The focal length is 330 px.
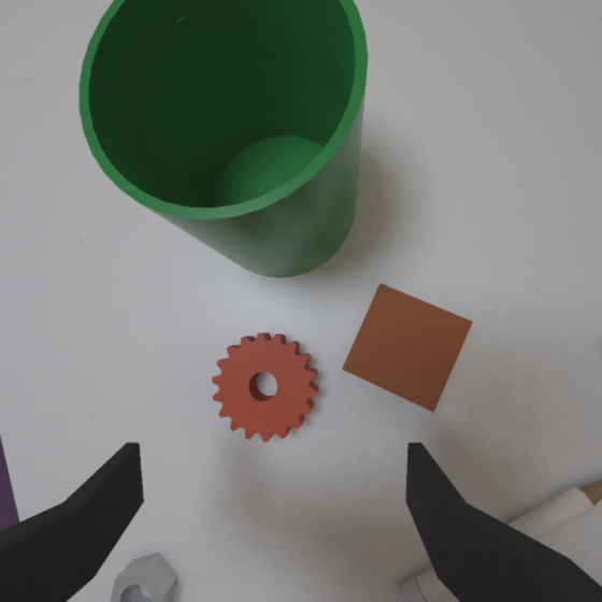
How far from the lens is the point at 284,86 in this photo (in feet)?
0.463

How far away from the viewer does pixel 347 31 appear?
0.088 m

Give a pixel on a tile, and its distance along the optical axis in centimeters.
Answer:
(407, 346), 15.9 centimeters

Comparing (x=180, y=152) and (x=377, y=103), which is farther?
(x=377, y=103)

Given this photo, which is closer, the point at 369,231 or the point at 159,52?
the point at 159,52

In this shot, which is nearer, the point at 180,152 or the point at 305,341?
the point at 180,152

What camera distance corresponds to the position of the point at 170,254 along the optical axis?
185mm

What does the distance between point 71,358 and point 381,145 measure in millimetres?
205

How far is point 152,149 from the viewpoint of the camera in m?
0.123

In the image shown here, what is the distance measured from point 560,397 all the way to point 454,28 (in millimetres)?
192

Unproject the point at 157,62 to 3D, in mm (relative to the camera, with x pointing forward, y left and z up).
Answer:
(113, 48, 80)

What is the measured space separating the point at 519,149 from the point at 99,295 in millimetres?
234

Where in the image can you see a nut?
(146, 575)

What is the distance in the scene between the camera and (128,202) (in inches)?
7.54

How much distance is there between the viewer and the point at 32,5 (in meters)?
0.213

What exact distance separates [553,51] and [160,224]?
222 mm

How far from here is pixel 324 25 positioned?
10.0 centimetres

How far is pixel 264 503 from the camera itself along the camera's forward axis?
0.546 ft

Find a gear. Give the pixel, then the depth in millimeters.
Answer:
(246, 390), 158 millimeters

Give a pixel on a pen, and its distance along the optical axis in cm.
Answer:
(527, 524), 14.4 cm

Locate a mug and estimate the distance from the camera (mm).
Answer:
(233, 120), 158 mm

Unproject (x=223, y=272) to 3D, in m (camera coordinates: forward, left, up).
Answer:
(0.180, 0.042, 0.015)
